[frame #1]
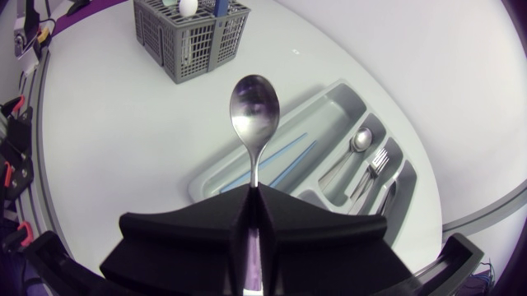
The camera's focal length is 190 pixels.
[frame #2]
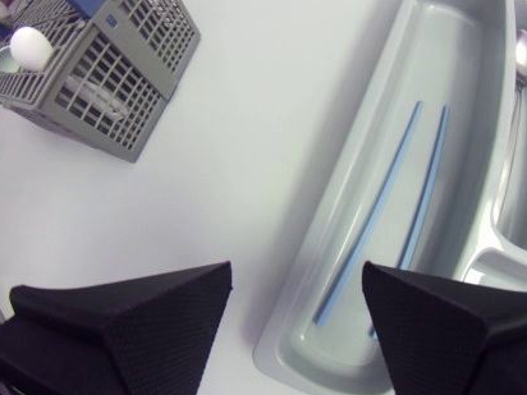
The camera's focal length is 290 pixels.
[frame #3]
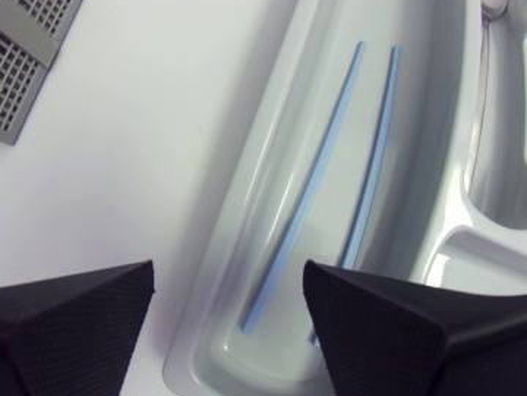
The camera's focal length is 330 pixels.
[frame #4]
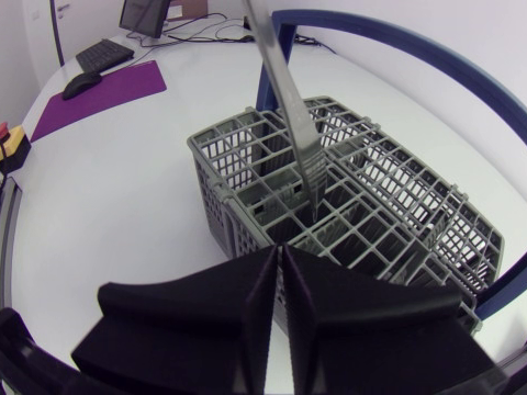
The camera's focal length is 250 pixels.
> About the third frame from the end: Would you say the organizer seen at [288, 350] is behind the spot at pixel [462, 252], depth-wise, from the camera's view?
Yes.
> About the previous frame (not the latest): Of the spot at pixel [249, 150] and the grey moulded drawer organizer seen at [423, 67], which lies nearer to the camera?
It's the spot at pixel [249, 150].
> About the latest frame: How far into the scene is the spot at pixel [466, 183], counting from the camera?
It's 33.8 cm away.
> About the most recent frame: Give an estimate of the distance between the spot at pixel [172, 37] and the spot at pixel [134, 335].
I'd say 97.2 cm.
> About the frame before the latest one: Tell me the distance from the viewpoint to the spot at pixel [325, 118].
It's roughly 17.8 cm from the lens.
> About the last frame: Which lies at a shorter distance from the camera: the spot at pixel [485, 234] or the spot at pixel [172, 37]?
The spot at pixel [485, 234].
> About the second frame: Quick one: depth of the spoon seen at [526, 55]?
Roughly 15.6 cm from the viewpoint.
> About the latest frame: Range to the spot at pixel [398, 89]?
The spot at pixel [398, 89] sits about 58.2 cm away.
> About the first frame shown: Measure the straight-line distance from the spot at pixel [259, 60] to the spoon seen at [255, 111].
Roughly 32.8 cm.
